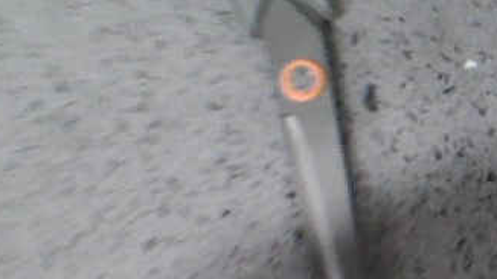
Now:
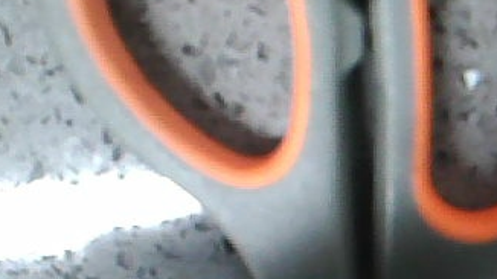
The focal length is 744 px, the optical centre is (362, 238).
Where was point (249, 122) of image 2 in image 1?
out of view
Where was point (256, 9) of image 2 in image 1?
out of view
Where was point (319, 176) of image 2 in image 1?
out of view
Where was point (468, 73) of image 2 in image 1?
out of view
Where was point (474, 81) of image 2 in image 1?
out of view
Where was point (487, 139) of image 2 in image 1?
out of view
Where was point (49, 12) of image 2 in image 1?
out of view
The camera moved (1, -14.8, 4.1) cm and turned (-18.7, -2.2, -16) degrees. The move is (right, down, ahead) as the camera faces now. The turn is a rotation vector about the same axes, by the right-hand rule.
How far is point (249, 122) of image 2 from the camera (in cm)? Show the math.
In image 1: out of view, so can't triangulate
Depth ≈ 11.4 cm
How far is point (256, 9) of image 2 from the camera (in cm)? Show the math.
In image 1: out of view, so can't triangulate
Depth ≈ 10.9 cm
